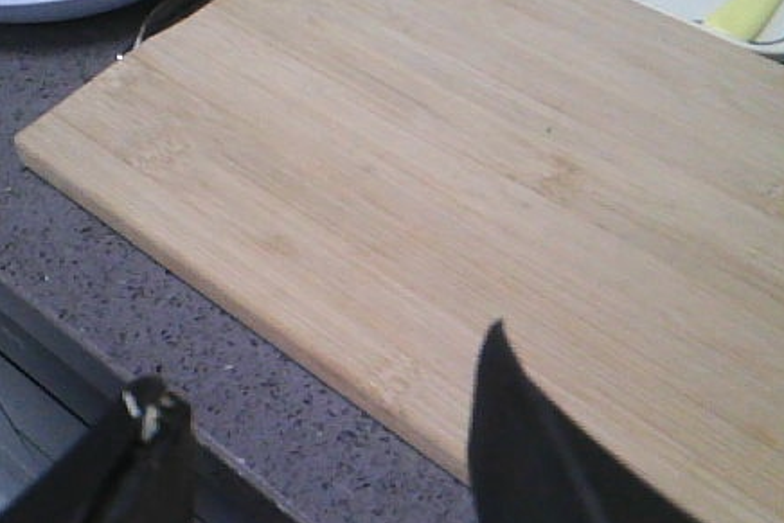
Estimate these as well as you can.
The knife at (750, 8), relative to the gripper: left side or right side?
right
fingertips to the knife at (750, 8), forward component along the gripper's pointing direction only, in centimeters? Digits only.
33.2
